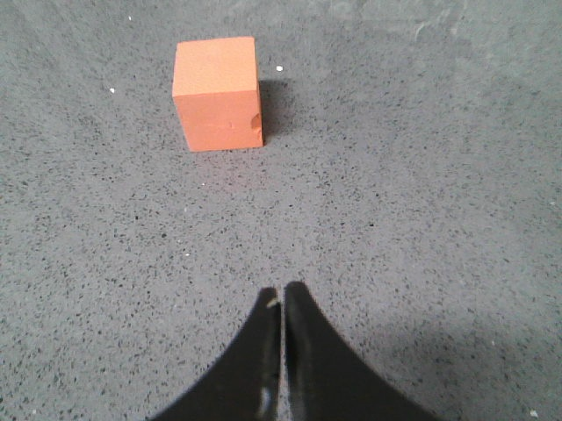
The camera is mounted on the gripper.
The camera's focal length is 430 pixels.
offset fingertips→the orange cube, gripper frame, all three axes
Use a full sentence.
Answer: Along the gripper's own axes, the orange cube is offset from the fingertips by 0.043 m left, 0.037 m up and 0.210 m forward.
